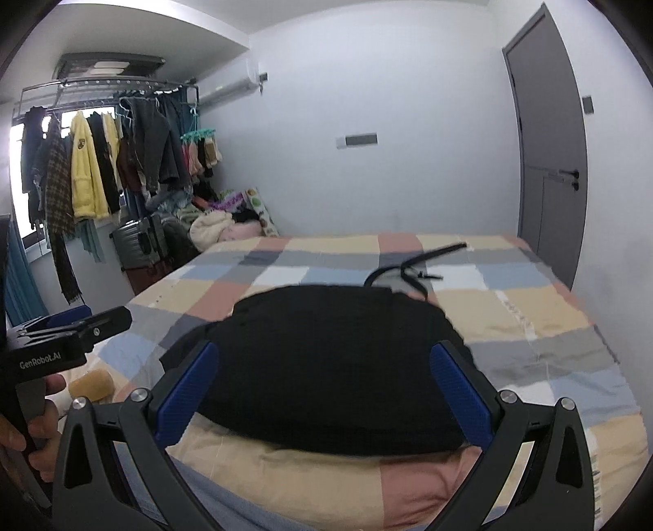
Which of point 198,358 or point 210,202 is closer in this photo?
point 198,358

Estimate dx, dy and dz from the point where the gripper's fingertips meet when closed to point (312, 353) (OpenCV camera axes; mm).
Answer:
(-18, 76, 196)

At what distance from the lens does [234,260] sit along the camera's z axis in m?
1.13

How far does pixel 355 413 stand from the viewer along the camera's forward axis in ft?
0.88

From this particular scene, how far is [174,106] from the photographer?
1.46m

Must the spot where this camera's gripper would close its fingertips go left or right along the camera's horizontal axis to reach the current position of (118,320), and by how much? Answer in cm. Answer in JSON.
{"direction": "left", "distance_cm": 14.7}

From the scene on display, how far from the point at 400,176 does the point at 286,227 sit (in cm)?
113.0

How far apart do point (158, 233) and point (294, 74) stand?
1799mm

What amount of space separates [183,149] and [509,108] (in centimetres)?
272.3

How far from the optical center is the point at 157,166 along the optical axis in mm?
1378

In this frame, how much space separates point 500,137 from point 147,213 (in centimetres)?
321.2

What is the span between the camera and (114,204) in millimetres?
997

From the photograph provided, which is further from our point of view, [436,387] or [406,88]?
[406,88]

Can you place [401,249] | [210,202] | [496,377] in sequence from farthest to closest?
1. [210,202]
2. [401,249]
3. [496,377]

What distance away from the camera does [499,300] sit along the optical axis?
22.31 inches

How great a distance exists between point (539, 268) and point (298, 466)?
95.7 cm

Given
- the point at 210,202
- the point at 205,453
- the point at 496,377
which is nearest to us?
the point at 205,453

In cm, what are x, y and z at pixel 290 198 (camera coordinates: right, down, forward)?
(-30.8, -64.2, 218.6)

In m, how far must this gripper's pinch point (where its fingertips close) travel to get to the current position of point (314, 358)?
0.21

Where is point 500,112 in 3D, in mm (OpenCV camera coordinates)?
(1374, -1223, 1305)

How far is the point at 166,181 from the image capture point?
156.2 cm

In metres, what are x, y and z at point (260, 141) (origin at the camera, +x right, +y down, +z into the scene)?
(-0.589, -1.167, 2.033)

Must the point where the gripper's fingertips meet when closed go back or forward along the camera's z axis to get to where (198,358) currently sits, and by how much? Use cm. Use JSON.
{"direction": "back", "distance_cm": 4.0}

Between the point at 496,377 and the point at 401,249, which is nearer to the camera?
the point at 496,377

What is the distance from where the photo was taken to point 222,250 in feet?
4.30

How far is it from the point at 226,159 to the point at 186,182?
2.236 feet

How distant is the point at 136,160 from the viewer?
131.8 centimetres
